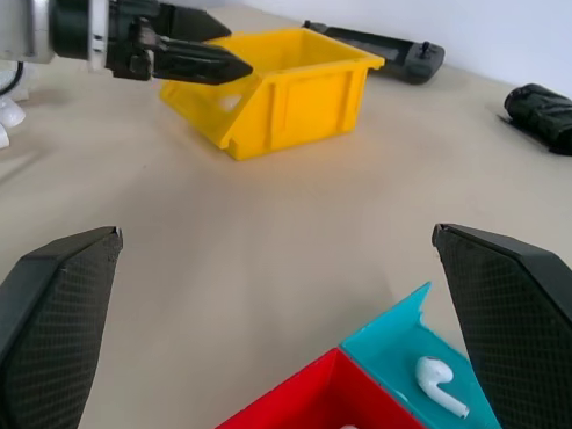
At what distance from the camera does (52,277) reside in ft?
0.22

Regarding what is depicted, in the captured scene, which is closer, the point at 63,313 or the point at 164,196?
the point at 63,313

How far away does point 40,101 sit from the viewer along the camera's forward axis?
478 millimetres

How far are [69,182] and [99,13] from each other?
13.9cm

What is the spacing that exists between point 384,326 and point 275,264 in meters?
0.10

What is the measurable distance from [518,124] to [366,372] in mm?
474

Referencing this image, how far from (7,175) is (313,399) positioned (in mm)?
306

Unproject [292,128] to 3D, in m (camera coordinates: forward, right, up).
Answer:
(0.445, 0.006, 0.084)

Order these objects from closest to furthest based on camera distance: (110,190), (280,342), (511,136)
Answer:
(280,342), (110,190), (511,136)

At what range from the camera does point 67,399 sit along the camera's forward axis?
6.9cm

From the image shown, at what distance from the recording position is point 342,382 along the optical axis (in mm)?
217

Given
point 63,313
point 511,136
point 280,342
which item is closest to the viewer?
point 63,313

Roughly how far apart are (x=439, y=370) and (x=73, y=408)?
0.684ft

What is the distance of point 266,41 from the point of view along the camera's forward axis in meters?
0.51

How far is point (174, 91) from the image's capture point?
0.43 metres

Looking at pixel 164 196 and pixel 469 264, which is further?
pixel 164 196

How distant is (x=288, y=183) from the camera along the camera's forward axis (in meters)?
0.41

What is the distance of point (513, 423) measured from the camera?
74mm

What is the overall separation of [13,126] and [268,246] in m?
0.25

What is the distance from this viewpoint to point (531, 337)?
0.232 feet

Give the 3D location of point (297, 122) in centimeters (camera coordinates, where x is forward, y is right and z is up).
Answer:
(44.6, 1.1, 8.9)

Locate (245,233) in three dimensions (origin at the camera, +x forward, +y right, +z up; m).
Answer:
(0.340, -0.030, -0.014)

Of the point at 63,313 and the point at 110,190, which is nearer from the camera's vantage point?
the point at 63,313
